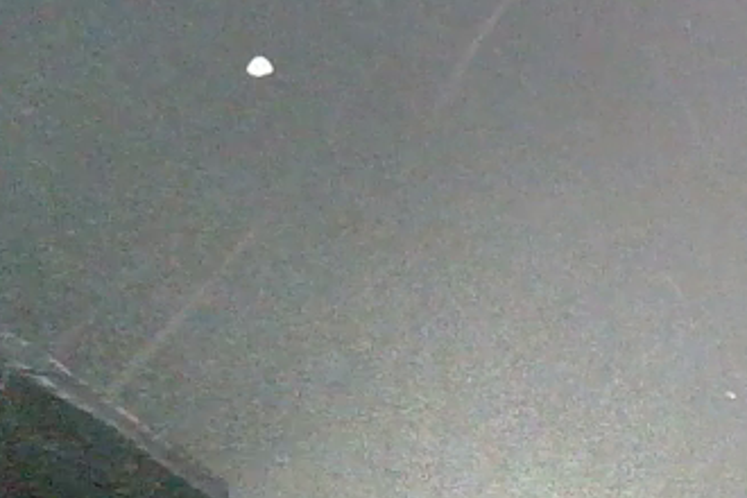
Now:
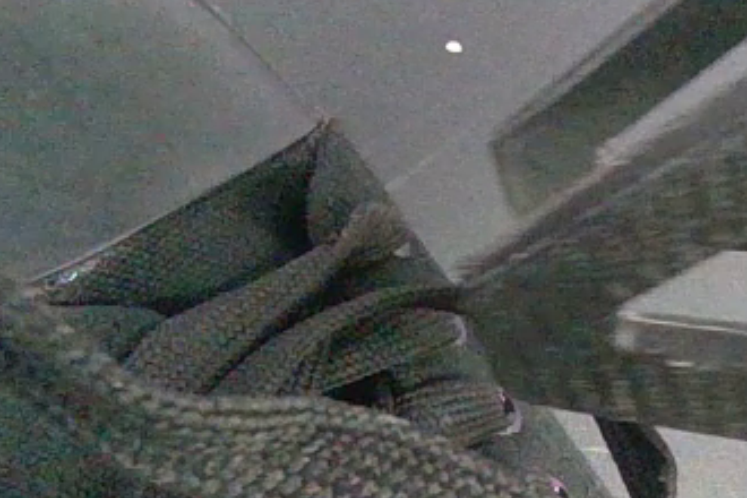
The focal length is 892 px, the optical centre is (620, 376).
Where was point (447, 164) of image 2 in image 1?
[271, 240]
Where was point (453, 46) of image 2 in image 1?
[265, 62]
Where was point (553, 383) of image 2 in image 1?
moved
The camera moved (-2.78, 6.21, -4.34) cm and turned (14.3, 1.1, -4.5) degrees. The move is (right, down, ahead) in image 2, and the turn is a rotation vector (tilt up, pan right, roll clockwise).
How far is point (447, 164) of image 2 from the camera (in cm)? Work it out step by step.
Match in image 1: (271, 240)
Lens distortion: small
Corrected for the turn = (271, 240) rotated by (-14.3, -1.1, 4.5) degrees = (258, 436)
Parallax in y = 436 - 164 = 272 px
Pixels from centre = 436 - 376 = 60 px
Depth = (focal length · move down - pixels from centre · move ahead) / parallax = (892 · 6.21 - 60 · (-4.34)) / 272 = (5539.32 - (-260.4)) / 272 = 5799.72 / 272 = 21.3 cm
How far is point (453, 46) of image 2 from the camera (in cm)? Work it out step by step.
Match in image 1: (265, 62)
Lens distortion: small
Corrected for the turn = (265, 62) rotated by (-14.3, -1.1, 4.5) degrees = (282, 269)
Parallax in y = 269 - 46 = 223 px
Pixels from centre = 269 - 376 = -107 px
Depth = (focal length · move down - pixels from centre · move ahead) / parallax = (892 · 6.21 - (-107) · (-4.34)) / 223 = (5539.32 - 464.38) / 223 = 5074.94 / 223 = 22.8 cm
